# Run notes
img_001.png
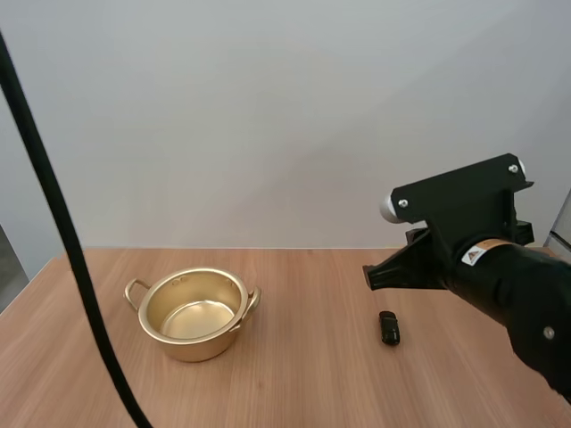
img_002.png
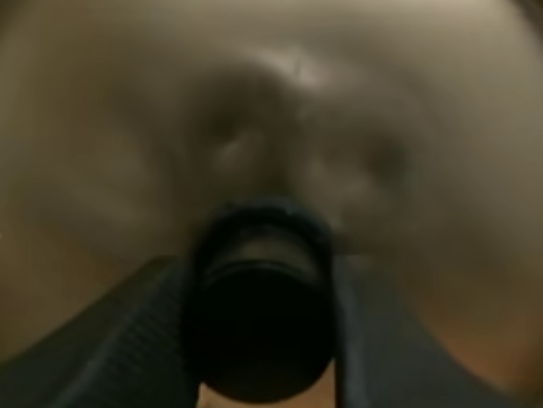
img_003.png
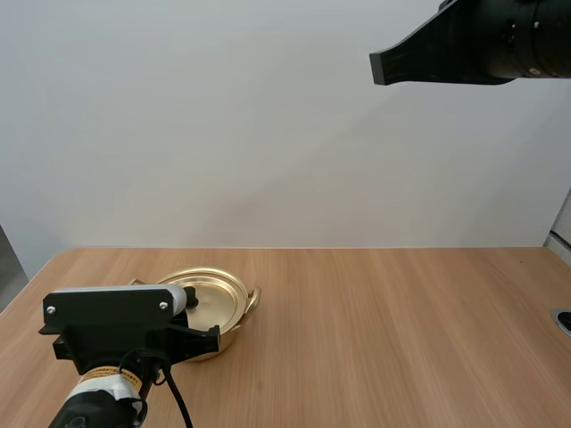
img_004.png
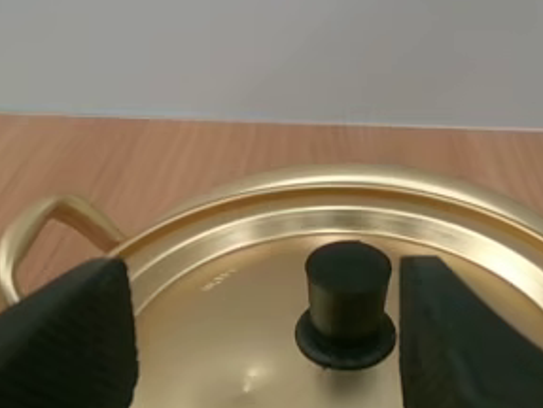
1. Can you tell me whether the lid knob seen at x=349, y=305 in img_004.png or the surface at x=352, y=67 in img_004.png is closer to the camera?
the lid knob seen at x=349, y=305 in img_004.png
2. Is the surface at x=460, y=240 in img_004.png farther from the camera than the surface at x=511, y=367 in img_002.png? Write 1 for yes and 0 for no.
1
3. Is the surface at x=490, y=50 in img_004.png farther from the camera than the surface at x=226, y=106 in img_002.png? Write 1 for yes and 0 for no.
1
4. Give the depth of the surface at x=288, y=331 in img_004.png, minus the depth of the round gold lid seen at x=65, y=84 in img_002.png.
2.8 inches
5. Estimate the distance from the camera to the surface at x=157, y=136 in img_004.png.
about 17.2 inches
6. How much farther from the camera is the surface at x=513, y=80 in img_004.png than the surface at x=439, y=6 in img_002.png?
10.8 inches
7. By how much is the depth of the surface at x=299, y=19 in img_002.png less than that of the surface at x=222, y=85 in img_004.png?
11.6 inches
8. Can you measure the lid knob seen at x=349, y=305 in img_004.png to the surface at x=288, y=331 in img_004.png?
about 1.1 inches
